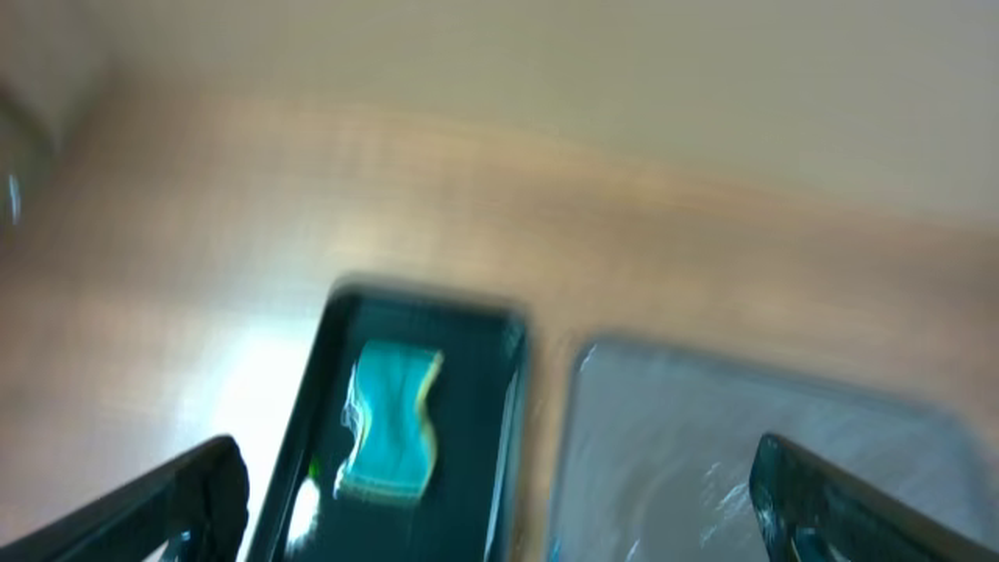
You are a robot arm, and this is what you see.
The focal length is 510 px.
Measure the tray at (456, 528) to the sponge at (386, 469), straight line. Answer: 0.075 m.
How long is the sponge in actual size? Answer: 0.129 m.
From this vantage point, how far off is the sponge? Answer: 0.409 m.
